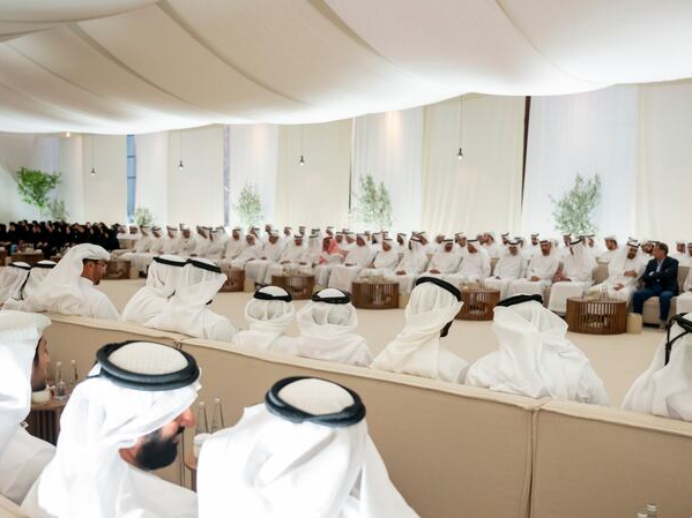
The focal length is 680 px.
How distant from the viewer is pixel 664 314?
28.0 ft

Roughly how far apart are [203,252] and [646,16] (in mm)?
10026

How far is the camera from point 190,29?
942 cm

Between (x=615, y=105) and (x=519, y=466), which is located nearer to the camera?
(x=519, y=466)

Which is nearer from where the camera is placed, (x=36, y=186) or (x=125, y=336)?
(x=125, y=336)

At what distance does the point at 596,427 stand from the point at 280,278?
9.19m

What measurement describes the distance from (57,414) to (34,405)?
0.28 meters

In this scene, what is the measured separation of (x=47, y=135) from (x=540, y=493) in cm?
2360

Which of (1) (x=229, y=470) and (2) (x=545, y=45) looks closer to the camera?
(1) (x=229, y=470)

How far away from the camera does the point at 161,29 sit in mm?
9493

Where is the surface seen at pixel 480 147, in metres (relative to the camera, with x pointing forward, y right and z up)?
(13.70, 2.71, 2.26)

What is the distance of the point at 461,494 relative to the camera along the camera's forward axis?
257 cm

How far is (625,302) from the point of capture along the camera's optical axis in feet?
26.4

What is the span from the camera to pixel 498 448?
248 cm

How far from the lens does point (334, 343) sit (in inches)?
156

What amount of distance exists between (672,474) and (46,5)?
6324 mm

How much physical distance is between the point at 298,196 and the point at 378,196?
239 centimetres

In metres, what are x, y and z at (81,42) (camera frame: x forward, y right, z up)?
(10.32, -4.01, 3.29)

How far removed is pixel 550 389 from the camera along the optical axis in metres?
3.13

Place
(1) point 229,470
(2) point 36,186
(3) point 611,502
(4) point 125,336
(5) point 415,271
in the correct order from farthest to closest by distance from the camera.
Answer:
(2) point 36,186 > (5) point 415,271 > (4) point 125,336 > (3) point 611,502 > (1) point 229,470

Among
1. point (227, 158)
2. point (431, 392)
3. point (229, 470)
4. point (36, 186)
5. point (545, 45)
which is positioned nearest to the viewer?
point (229, 470)

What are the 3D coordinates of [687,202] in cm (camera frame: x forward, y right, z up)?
(1135, 575, 95)

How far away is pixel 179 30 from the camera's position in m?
9.50
